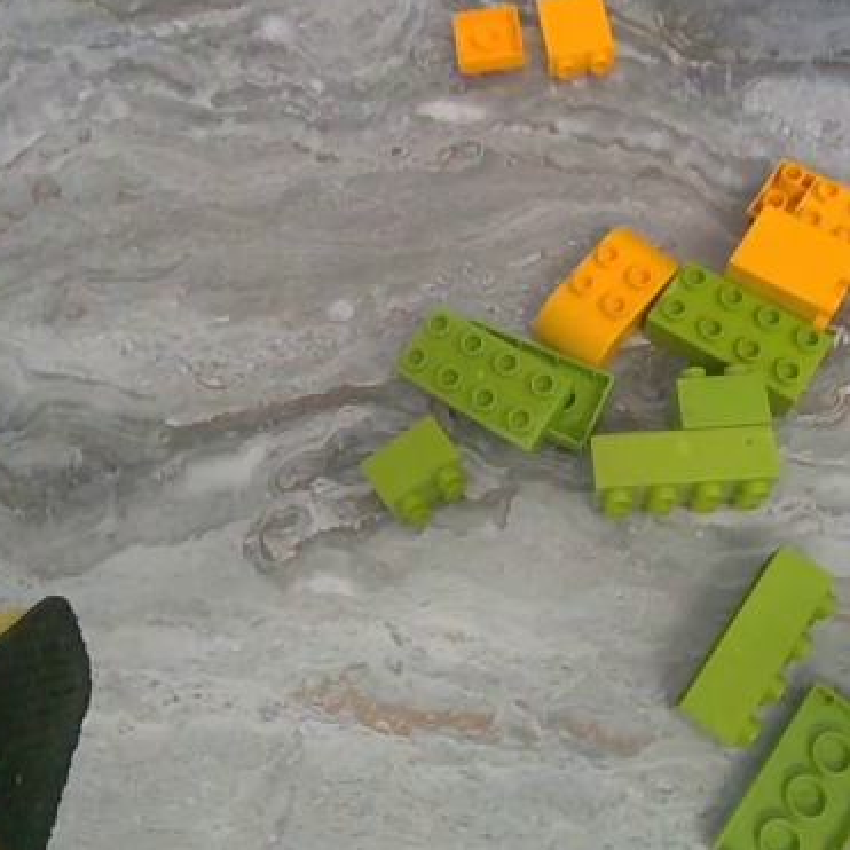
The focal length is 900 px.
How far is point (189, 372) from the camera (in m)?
0.383
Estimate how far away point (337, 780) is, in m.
0.308
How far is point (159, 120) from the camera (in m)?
0.447
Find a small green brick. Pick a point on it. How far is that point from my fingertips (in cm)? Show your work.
Where the fingertips would meet: at (472, 660), depth: about 9.3 cm
Small green brick: at (415, 468), depth: about 32.1 cm
Forward = object depth - fingertip depth = 32.1 - 9.3 = 22.8 cm
Right of the fingertips: about -1.7 cm
Down from the fingertips: about 1.7 cm
Straight-line distance = sqrt(forward^2 + right^2 + down^2) = sqrt(22.8^2 + (-1.7)^2 + 1.7^2) = 22.9 cm
